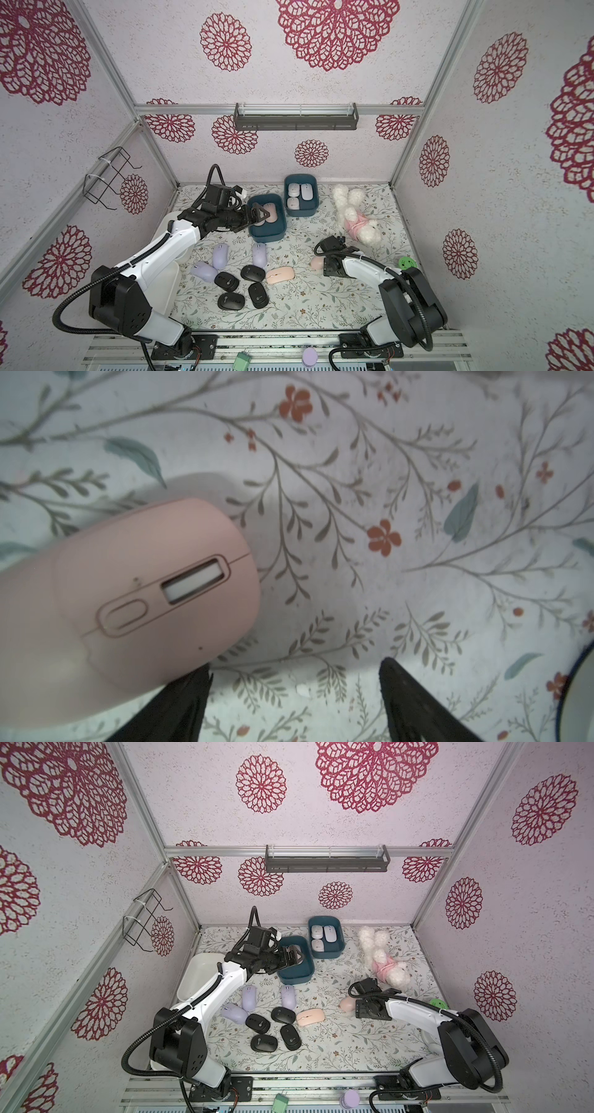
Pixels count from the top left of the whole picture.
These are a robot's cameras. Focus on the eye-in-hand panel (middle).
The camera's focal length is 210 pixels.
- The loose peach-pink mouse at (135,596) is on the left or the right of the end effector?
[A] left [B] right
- A
